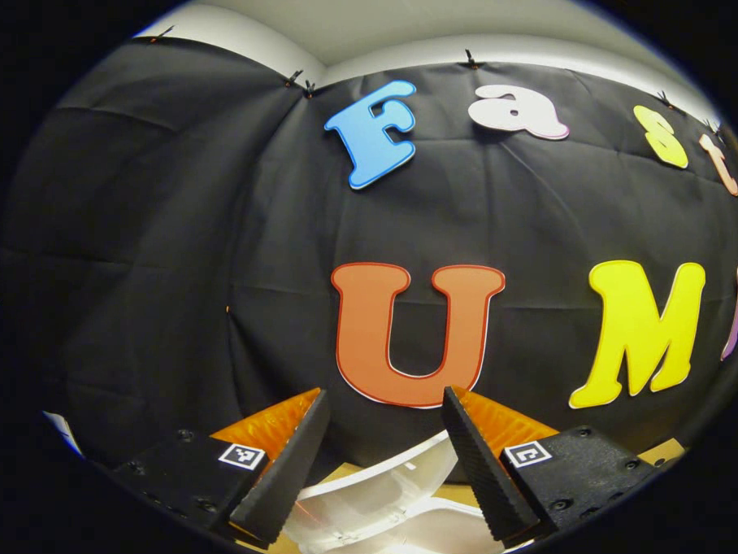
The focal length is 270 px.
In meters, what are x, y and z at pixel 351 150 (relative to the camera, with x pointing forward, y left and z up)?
(0.542, 0.047, 0.333)

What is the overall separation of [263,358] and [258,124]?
26.89 inches

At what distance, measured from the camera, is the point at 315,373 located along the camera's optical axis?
1.552ft

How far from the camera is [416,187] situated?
0.47m

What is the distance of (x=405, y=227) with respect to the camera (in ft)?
1.53

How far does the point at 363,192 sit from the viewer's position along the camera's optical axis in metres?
0.52

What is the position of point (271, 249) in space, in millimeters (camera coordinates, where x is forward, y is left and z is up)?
(532, 211, 67)

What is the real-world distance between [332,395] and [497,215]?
1.613ft

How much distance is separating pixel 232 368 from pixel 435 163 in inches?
26.46

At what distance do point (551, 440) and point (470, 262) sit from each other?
376mm

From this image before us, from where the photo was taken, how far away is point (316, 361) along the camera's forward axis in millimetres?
476

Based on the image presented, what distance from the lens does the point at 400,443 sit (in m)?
0.40

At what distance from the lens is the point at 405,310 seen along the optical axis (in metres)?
0.43

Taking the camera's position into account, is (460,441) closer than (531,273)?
Yes

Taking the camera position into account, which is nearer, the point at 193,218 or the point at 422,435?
the point at 422,435

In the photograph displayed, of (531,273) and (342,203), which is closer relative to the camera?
(531,273)

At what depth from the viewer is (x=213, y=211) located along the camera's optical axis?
50.1 centimetres
